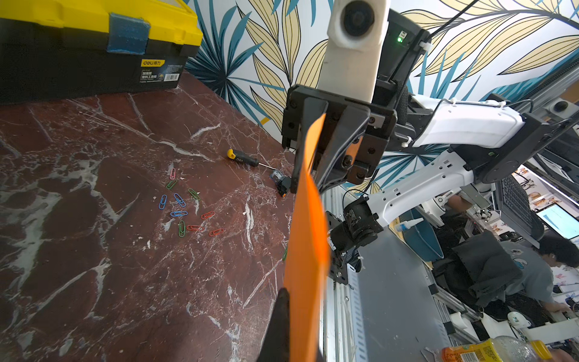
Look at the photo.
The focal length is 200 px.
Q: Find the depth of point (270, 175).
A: Approximately 22.7 in
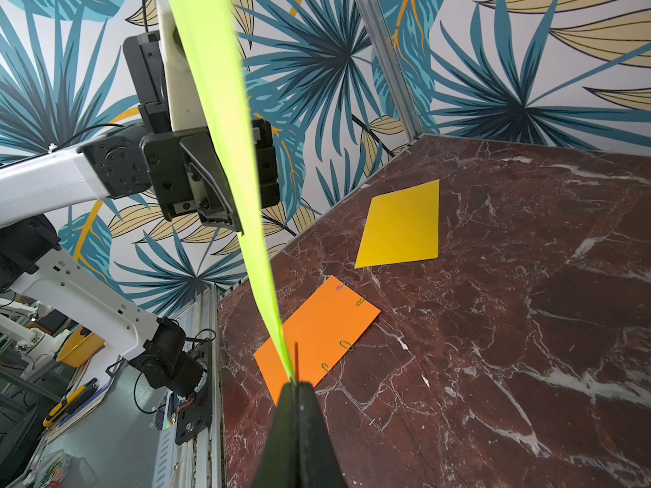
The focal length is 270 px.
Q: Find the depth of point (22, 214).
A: Approximately 11.0 in
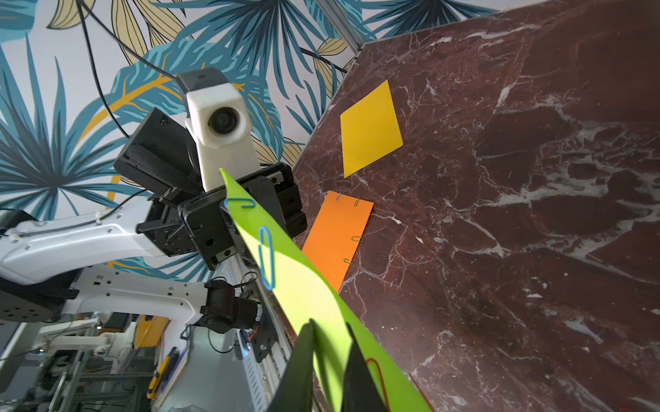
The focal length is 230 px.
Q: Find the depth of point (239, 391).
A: Approximately 20.3 in
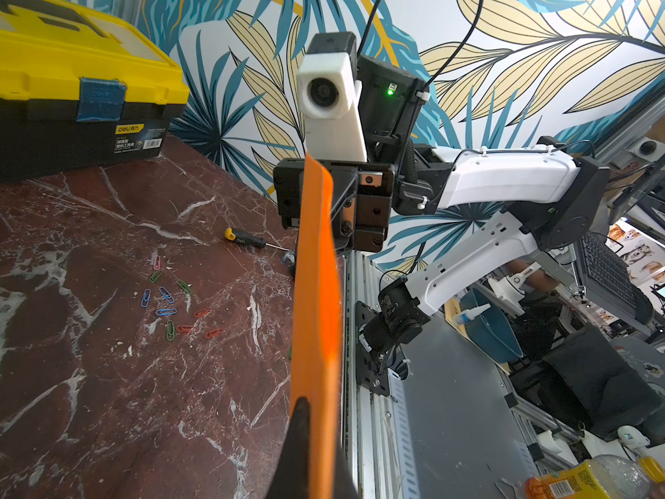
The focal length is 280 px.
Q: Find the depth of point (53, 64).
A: Approximately 11.9 in
